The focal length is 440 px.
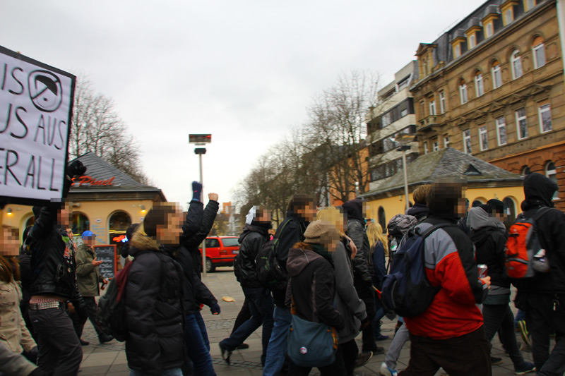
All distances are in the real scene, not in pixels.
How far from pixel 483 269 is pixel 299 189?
3510cm

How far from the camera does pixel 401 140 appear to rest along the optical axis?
59.6 ft

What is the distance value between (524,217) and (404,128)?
1723 inches

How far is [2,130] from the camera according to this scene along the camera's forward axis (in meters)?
2.99

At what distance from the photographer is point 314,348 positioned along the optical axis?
136 inches

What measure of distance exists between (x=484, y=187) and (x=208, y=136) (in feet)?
53.8

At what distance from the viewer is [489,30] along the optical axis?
34.3 meters

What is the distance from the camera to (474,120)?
3509 centimetres

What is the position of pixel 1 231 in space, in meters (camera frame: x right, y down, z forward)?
(-2.57, 0.39, 3.98)

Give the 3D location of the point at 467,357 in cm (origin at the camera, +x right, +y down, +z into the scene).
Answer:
(128, 117, 301)

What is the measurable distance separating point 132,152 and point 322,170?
16.8 m

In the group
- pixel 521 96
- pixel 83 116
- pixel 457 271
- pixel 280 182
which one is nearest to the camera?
pixel 457 271

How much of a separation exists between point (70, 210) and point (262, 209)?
2.23 meters

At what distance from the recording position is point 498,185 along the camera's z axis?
24.9m

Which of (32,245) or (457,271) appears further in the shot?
(32,245)

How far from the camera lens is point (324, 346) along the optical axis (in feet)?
11.4

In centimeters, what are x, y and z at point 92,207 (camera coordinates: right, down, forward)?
(-1050, 109, 2402)

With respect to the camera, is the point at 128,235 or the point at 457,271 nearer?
the point at 457,271

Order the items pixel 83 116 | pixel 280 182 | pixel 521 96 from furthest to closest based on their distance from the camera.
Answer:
pixel 280 182
pixel 83 116
pixel 521 96

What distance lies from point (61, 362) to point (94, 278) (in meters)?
3.80

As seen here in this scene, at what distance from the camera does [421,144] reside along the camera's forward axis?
4306 cm

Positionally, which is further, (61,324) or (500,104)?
(500,104)

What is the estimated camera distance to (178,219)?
3.37 metres
